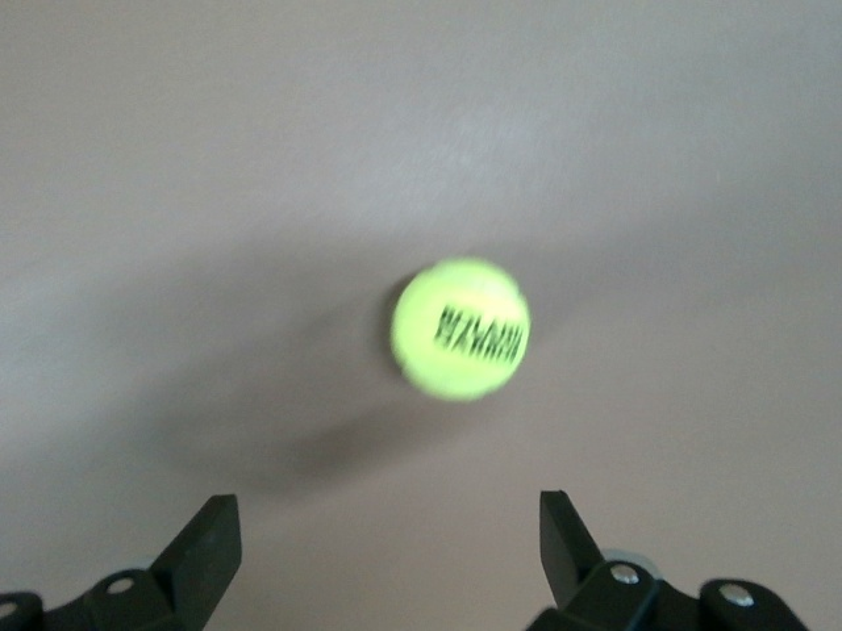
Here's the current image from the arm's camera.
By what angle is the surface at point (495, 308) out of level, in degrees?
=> 30
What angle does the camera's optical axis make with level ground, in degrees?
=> 79
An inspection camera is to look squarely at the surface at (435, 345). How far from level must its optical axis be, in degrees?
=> 82
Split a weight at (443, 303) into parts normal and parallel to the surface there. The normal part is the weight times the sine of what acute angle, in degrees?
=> 58
